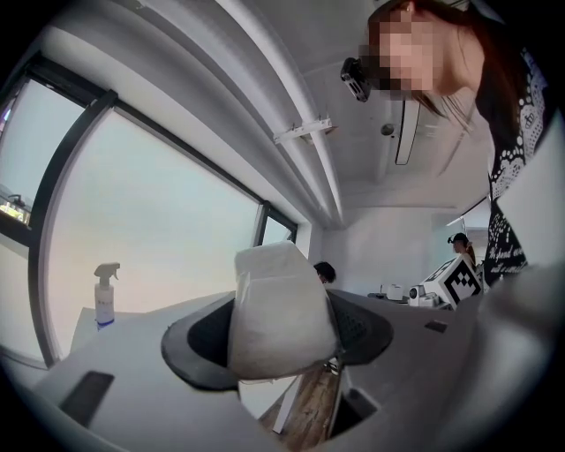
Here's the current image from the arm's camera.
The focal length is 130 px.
Operator: Which is farther away in this picture, the packet seen at (281, 309) or the point at (342, 151)?
Robot: the point at (342, 151)
Operator: Give the depth of the point at (254, 109) relative to the camera. Give it in millimeters.
Robot: 695mm
Operator: Estimate how far from the lens the point at (359, 273) is. Give it in millimeters.
Robot: 2325mm
Operator: Which of the point at (225, 166) and the point at (199, 309) is at the front, depth-wise?
Robot: the point at (199, 309)
Operator: Depth estimate for the point at (327, 259), please. Give it in millimeters.
Robot: 2733mm
